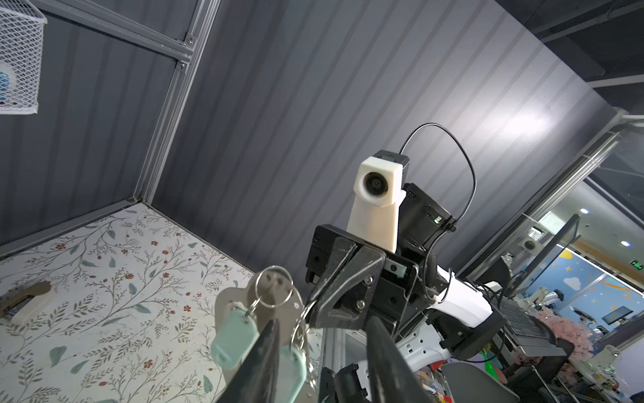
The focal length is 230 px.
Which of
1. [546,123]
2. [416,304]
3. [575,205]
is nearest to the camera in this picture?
[416,304]

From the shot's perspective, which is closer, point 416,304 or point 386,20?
point 416,304

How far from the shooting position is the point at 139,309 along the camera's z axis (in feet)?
1.632

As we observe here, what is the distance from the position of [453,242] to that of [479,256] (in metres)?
0.085

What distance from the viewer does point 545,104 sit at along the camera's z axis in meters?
0.569

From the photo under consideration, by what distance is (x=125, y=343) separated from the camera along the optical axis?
0.440 meters

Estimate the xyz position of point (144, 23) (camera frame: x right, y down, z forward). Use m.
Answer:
(-0.372, -0.347, 0.471)

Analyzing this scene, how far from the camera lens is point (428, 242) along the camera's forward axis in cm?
27.2

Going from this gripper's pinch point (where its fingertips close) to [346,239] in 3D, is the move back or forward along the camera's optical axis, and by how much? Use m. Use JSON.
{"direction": "forward", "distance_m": 0.112}

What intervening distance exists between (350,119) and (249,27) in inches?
13.51

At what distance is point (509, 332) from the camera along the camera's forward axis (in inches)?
23.80

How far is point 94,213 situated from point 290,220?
0.532 metres

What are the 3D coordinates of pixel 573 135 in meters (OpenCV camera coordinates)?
(0.652, -0.161, 0.584)

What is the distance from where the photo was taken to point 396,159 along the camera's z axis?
0.636 ft

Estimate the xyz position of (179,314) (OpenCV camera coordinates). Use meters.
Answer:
(-0.338, 0.250, 0.537)

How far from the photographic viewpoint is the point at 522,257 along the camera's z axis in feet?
2.213

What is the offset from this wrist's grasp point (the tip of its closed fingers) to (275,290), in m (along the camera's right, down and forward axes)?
(-0.028, 0.000, 0.045)

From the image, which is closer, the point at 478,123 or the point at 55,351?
the point at 55,351

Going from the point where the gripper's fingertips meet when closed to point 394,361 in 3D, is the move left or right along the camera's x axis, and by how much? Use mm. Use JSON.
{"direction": "right", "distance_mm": 23}

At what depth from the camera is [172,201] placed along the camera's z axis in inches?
30.49

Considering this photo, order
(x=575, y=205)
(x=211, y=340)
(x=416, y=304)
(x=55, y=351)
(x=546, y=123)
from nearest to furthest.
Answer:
(x=416, y=304)
(x=55, y=351)
(x=211, y=340)
(x=546, y=123)
(x=575, y=205)

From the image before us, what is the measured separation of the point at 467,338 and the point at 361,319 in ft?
1.084

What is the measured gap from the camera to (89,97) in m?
0.457

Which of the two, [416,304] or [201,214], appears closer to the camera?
[416,304]

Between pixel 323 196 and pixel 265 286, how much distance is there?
1.876ft

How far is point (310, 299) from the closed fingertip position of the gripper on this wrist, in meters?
0.057
